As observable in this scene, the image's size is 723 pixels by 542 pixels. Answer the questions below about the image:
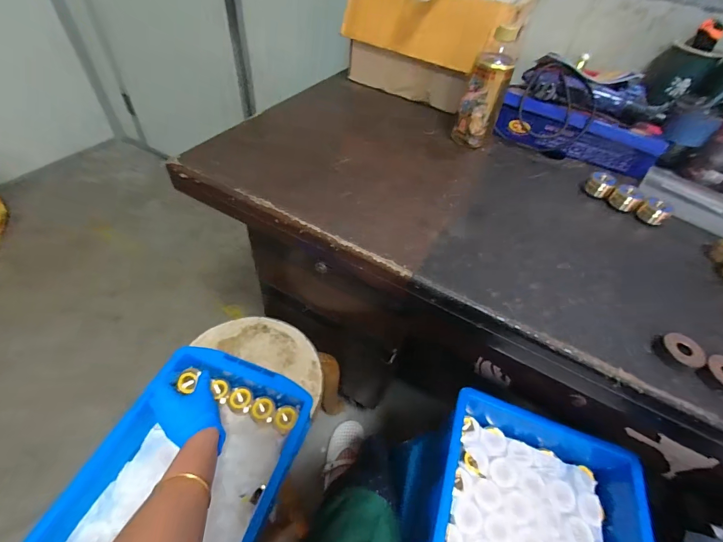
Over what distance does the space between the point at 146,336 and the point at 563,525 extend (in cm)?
118.0

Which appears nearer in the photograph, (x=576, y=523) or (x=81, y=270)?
(x=576, y=523)

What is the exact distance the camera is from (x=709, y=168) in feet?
1.96

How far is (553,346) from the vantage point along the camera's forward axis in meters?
0.37

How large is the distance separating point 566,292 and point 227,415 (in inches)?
20.92

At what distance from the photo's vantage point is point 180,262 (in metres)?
1.25

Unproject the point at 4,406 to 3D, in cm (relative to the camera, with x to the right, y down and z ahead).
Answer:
(-100.3, 38.0, 95.8)

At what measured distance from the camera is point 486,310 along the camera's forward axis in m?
0.39

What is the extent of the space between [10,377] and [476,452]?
129.5cm

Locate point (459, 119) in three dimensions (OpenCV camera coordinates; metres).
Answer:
(0.174, -0.267, 0.602)

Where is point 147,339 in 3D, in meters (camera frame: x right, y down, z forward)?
(-0.698, 0.224, 1.109)

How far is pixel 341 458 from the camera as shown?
889mm

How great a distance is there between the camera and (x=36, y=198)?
56.57 inches

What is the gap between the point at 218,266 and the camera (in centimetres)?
127.1

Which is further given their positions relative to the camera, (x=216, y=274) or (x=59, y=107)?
(x=59, y=107)

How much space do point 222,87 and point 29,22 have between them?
0.95m

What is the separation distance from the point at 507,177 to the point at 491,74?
6.26 inches

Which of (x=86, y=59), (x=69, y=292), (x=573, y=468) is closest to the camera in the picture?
(x=573, y=468)

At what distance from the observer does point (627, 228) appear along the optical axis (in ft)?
1.74

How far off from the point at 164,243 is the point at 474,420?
1.22 metres

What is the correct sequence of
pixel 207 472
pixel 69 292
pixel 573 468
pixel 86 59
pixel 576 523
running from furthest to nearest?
pixel 86 59 → pixel 69 292 → pixel 573 468 → pixel 576 523 → pixel 207 472

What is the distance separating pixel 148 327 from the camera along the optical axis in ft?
3.68

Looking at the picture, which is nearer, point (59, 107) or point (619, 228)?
point (619, 228)
